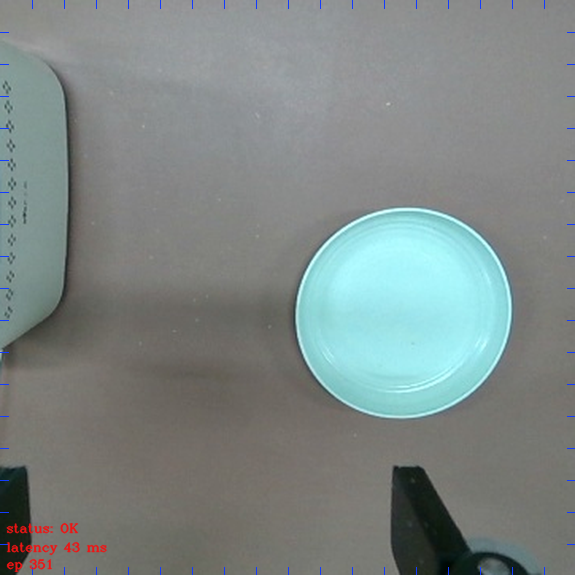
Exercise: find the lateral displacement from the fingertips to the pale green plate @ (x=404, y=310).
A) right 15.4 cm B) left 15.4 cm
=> A
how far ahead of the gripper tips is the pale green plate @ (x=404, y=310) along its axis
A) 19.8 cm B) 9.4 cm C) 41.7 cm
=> C
